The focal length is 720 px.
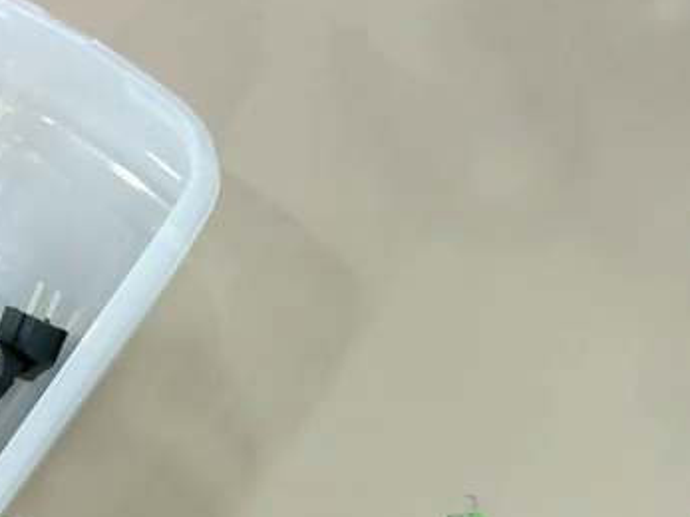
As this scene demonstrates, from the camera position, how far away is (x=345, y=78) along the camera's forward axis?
0.439m

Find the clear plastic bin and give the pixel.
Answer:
[179, 158]

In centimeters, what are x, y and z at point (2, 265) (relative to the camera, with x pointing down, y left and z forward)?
(0.1, 19.8, 38.8)

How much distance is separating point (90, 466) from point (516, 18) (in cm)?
38.9

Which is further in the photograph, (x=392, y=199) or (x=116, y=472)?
(x=392, y=199)

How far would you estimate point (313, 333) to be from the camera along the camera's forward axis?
402 millimetres

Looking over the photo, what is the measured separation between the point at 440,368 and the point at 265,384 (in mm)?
99

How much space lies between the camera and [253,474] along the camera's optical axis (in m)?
0.382

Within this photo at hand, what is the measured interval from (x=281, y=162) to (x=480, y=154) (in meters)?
0.121

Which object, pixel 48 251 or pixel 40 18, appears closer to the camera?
pixel 40 18

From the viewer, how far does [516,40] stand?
0.458 metres

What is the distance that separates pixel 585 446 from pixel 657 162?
191 millimetres

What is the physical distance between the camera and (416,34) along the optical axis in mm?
451

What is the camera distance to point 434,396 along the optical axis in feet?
1.315

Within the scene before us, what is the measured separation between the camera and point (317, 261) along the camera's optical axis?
0.412 metres

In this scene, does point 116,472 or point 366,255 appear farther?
point 366,255

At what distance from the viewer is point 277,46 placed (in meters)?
0.441

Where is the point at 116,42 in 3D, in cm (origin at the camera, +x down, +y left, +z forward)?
(-14.1, 14.1, 43.3)
